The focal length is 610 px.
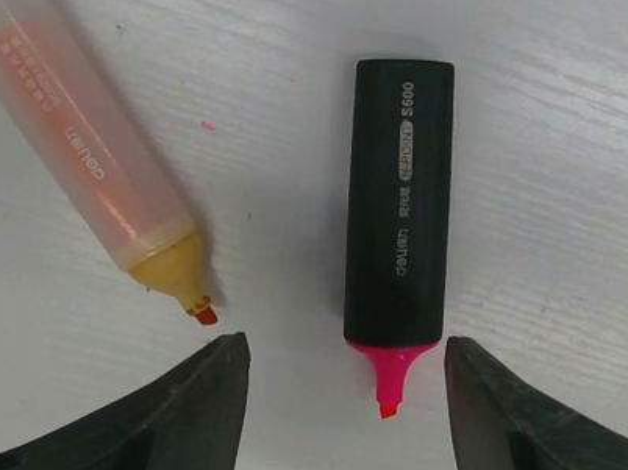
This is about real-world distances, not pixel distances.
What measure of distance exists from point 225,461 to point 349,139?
0.279ft

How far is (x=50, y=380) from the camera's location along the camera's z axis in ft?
0.620

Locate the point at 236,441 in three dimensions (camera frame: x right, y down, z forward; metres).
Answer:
(-0.018, 0.048, 0.140)

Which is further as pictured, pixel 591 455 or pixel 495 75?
pixel 495 75

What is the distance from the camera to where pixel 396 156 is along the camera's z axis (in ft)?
0.489

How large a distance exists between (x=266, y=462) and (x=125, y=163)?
102mm

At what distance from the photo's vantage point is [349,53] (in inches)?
6.15

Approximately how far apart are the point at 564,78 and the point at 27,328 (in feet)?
0.542

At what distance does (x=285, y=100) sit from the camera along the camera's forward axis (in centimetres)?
16.1

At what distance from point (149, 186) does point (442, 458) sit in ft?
0.396

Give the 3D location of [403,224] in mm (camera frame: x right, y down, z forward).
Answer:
(23, -3, 153)

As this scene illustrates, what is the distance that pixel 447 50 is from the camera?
0.506ft

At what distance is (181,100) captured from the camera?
0.163 metres

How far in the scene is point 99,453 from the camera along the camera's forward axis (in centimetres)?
8.0

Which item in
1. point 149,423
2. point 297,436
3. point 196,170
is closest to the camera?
point 149,423

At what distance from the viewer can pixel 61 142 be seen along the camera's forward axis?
0.508 ft

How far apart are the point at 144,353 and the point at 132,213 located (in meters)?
0.048

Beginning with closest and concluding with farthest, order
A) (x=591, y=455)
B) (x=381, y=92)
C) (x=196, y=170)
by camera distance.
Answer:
(x=591, y=455) → (x=381, y=92) → (x=196, y=170)

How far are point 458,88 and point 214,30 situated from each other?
6.2 centimetres

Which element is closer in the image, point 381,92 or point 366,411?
point 381,92

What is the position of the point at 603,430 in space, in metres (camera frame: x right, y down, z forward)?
(0.042, 0.028, 0.083)

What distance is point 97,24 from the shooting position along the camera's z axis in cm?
15.9

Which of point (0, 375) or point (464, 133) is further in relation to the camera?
point (0, 375)
